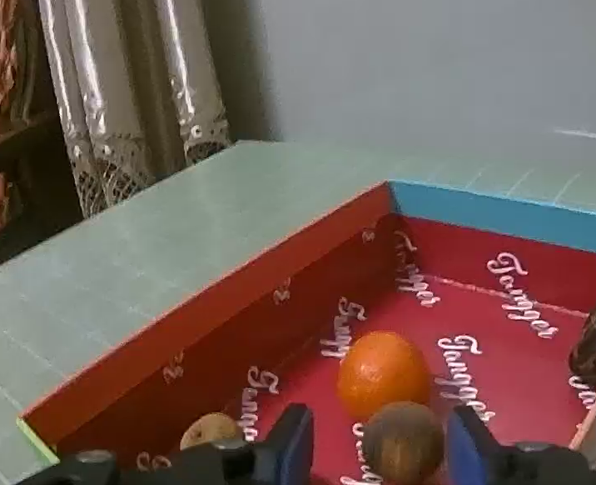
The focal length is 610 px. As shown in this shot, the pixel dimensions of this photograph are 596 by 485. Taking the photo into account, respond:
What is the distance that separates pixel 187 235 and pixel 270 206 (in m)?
0.072

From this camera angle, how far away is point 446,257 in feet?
1.110

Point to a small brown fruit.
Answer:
(210, 431)

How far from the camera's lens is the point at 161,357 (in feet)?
0.823

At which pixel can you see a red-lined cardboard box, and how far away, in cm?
[221, 307], 27.2 cm

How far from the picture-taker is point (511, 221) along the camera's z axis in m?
0.301

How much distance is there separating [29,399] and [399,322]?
208 mm

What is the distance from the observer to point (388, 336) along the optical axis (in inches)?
9.70

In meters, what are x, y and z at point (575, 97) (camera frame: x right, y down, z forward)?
(0.232, -0.126, 0.478)

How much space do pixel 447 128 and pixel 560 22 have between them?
0.526 feet

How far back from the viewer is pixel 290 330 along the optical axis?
30.6cm

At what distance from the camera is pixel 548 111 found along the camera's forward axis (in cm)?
50.1

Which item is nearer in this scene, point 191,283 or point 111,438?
point 111,438

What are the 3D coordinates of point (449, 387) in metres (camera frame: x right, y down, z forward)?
(0.066, 0.064, 0.264)

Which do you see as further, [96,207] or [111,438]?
[96,207]

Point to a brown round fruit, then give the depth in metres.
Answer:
(402,445), 0.208 metres

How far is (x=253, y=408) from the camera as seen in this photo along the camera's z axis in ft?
0.909

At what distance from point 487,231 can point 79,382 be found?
213 millimetres

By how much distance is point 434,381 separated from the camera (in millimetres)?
269

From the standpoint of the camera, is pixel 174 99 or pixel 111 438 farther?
pixel 174 99
